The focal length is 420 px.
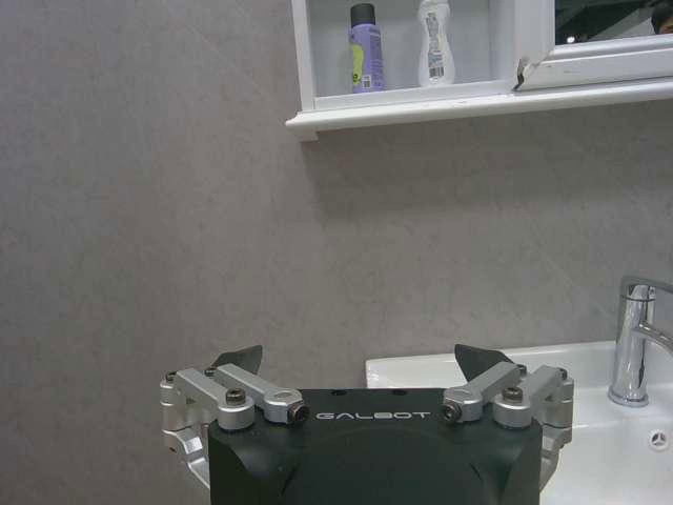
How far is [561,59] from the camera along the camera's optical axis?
511 millimetres

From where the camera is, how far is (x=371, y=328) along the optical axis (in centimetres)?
69.1

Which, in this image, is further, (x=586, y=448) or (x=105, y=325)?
(x=105, y=325)

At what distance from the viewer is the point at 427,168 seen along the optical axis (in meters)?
0.65

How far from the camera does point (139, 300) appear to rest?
2.303 feet

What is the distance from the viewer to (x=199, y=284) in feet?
2.27

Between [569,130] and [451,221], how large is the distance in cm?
22.3

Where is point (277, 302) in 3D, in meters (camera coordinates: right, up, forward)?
(-0.102, -0.074, 0.691)

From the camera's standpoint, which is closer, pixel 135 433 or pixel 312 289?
pixel 312 289

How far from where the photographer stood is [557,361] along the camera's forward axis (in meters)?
0.60

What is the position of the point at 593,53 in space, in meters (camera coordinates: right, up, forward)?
(0.316, 0.254, 0.507)

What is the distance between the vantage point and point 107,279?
2.291 feet

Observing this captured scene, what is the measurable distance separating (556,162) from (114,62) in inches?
27.92

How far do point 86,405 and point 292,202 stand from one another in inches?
20.65

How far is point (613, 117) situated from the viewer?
624 mm

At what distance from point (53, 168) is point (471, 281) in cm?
71.0

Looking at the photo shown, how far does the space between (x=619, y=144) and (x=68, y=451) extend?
107.7cm

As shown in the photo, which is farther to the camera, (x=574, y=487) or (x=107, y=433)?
(x=107, y=433)

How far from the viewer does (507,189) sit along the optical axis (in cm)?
64.6

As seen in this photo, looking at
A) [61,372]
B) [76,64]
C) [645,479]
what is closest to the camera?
[645,479]

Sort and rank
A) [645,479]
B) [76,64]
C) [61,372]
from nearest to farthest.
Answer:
1. [645,479]
2. [76,64]
3. [61,372]

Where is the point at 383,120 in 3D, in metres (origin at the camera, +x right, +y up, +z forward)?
(0.058, 0.175, 0.525)

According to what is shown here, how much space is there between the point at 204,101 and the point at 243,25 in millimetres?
128
